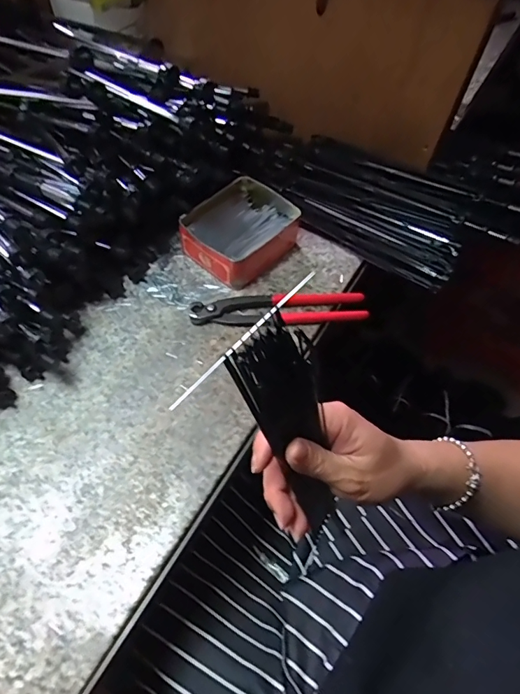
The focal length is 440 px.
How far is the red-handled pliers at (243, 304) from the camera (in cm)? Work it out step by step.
Edges: (190, 313), (361, 304)
Actual size across the line of sight: about 19.2 cm
Size in the image = sqrt((361 - 190)^2 + (313 - 304)^2) = 171 px
Depth = focal length * actual size / size in the image = 440 * 19.2 / 171 = 49.4 cm
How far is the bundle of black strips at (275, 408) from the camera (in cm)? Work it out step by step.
Edges: (244, 343), (332, 511)
Actual size across the line of sight: about 11.0 cm
Size in the image = sqrt((332 - 244)^2 + (511 - 343)^2) = 190 px
Depth = focal length * actual size / size in the image = 440 * 11.0 / 190 = 25.5 cm
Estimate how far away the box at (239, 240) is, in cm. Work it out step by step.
Edges: (200, 267), (276, 192)
Actual size across the line of sight: about 12.7 cm
Size in the image = sqrt((276 - 200)^2 + (267 - 192)^2) = 107 px
Depth = focal length * actual size / size in the image = 440 * 12.7 / 107 = 52.2 cm
